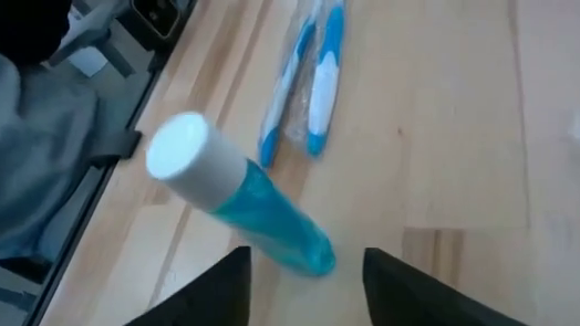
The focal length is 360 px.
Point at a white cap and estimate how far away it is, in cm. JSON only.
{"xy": [196, 161], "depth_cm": 9.2}
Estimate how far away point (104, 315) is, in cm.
21.4
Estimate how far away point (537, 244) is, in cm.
12.3
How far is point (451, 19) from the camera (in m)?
0.19
